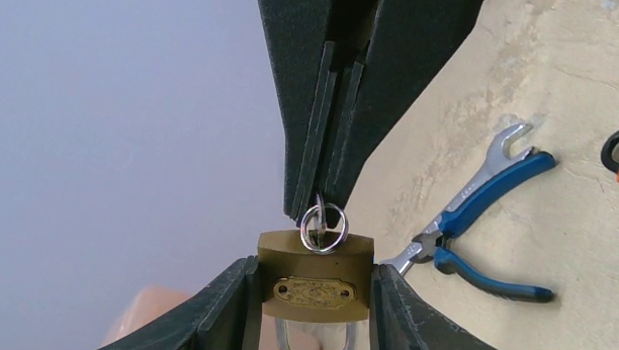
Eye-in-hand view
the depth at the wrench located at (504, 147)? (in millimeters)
Approximately 366 millimeters.
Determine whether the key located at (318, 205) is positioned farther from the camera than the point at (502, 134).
Nope.
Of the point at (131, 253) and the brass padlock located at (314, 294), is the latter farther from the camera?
Nope.
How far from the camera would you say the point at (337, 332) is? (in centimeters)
Approximately 48.9 centimeters.
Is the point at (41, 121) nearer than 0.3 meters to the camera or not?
Nope.
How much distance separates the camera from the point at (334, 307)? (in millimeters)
Approximately 136 millimeters.
